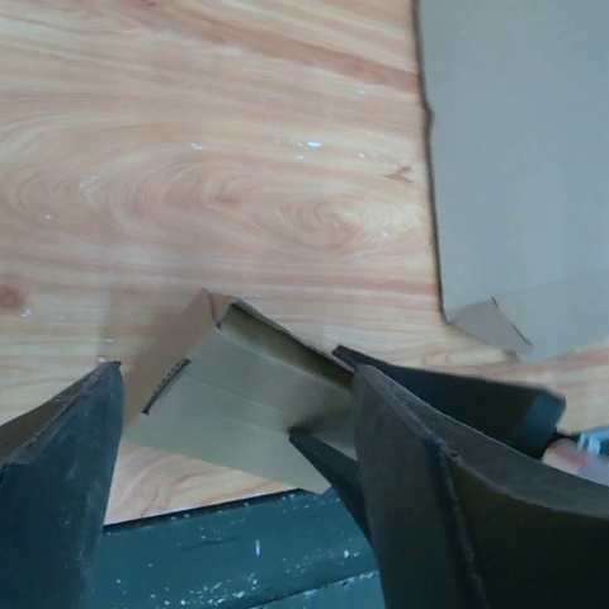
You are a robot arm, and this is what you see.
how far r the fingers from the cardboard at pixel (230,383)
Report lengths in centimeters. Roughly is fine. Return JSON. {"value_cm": 10}
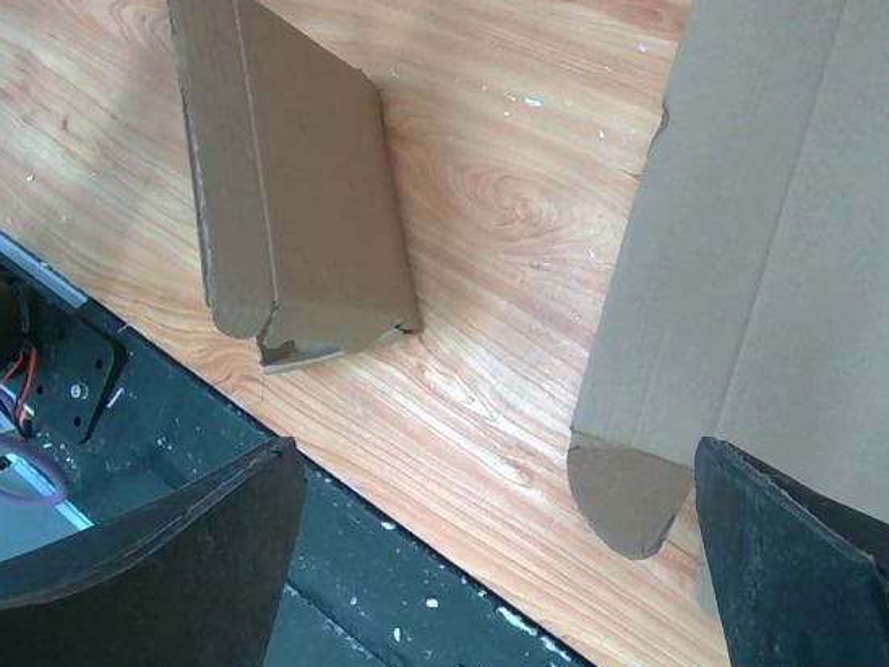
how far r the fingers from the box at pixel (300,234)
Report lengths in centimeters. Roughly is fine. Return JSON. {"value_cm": 15}
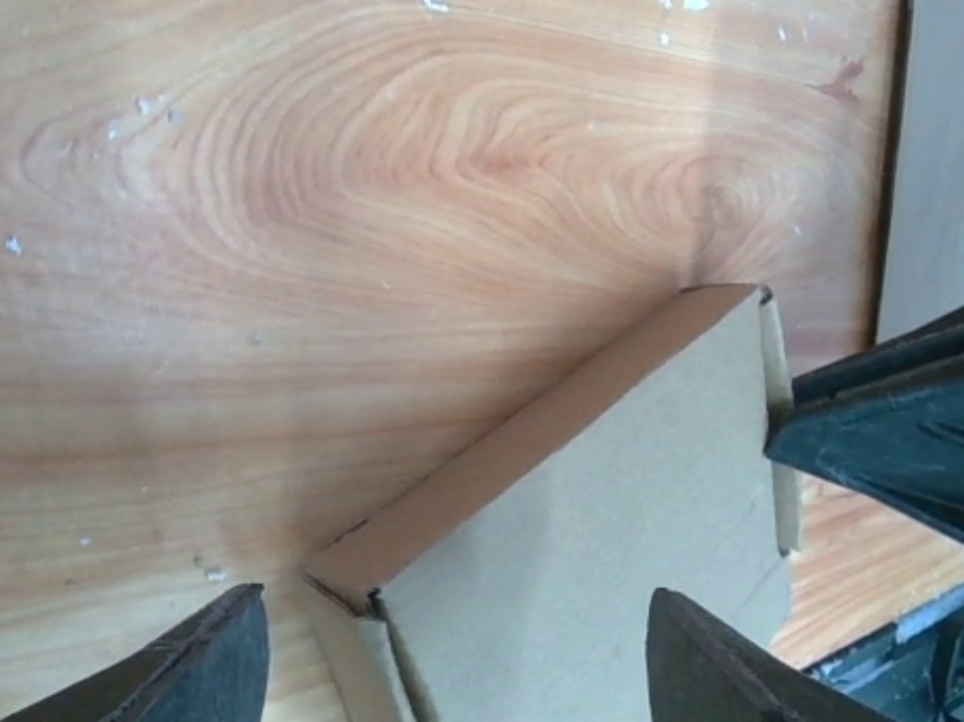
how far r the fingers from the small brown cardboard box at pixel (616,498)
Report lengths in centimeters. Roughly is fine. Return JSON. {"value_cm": 6}
